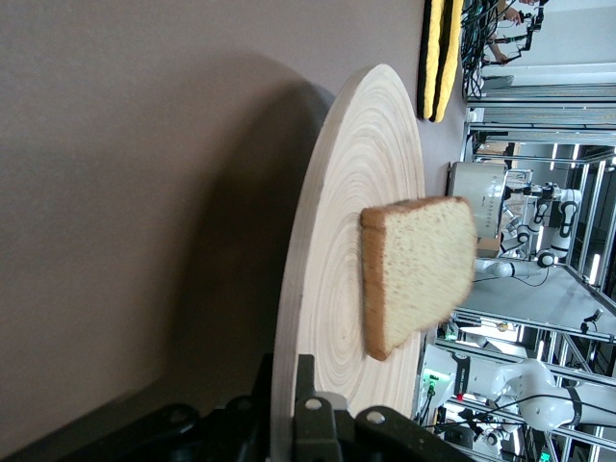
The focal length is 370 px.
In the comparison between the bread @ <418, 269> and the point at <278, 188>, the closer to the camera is the point at <278, 188>.
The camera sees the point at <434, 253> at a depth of 0.324 metres.
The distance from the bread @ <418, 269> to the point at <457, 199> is 0.085 metres.
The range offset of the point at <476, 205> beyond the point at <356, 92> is 1.042 metres.
